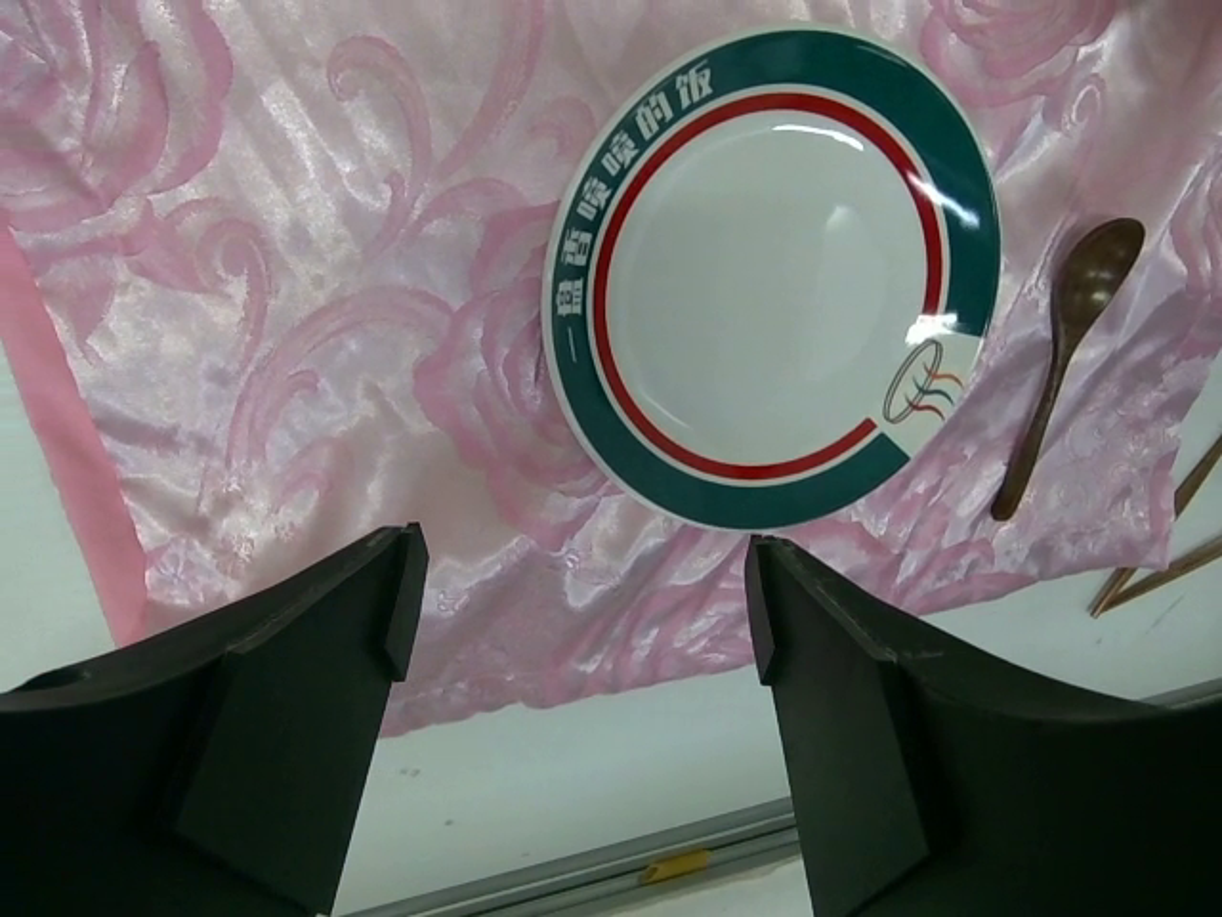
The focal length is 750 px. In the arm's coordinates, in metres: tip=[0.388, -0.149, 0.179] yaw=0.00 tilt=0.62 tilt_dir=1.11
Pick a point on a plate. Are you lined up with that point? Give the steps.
Plate: at (774, 256)
Going straight down, the gripper lands at: (474, 380)
Offset right in the picture: about 0.123 m
Offset up in the picture: about 0.045 m
Picture right, in the arm's axes = (cos(yaw), sin(yaw)) = (cos(0.00), sin(0.00)) = (1.000, 0.000)
Picture up, in the arm's axes = (-sin(yaw), cos(yaw)) = (0.000, 1.000)
Move = offset right * picture right + offset up * picture up = 0.123 * (1.000, 0.000) + 0.045 * (0.000, 1.000) = (0.123, 0.045) m
New position = tip + move = (0.388, -0.149) + (0.123, 0.045) = (0.511, -0.104) m
Distance to move = sqrt(0.123^2 + 0.045^2) = 0.131 m
Lined up (within 0.02 m)? 0.131 >= 0.02, so no
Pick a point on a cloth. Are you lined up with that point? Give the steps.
Cloth: at (277, 211)
Going straight down, the gripper lands at: (474, 380)
Offset right in the picture: about -0.064 m
Offset up in the picture: about 0.062 m
Picture right, in the arm's axes = (cos(yaw), sin(yaw)) = (cos(0.00), sin(0.00)) = (1.000, 0.000)
Picture up, in the arm's axes = (-sin(yaw), cos(yaw)) = (0.000, 1.000)
Move = offset right * picture right + offset up * picture up = -0.064 * (1.000, 0.000) + 0.062 * (0.000, 1.000) = (-0.064, 0.062) m
New position = tip + move = (0.388, -0.149) + (-0.064, 0.062) = (0.324, -0.087) m
Distance to move = sqrt((-0.064)^2 + 0.062^2) = 0.089 m
Lined up (within 0.02 m)? 0.089 >= 0.02, so no
